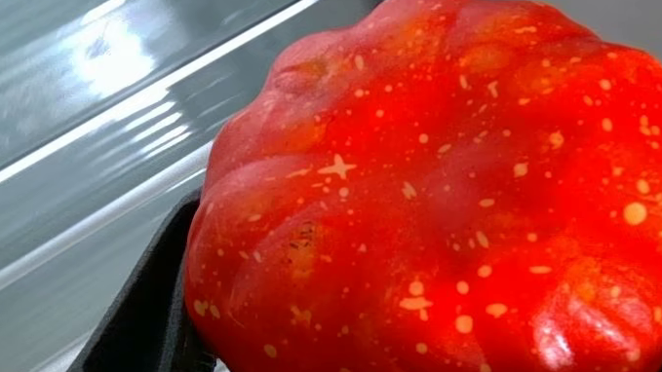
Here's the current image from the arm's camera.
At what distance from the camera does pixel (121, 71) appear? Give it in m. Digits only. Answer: 0.469
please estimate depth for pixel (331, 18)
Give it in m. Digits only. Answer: 0.485
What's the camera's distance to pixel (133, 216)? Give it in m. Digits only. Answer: 0.560
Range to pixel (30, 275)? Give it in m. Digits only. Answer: 0.543
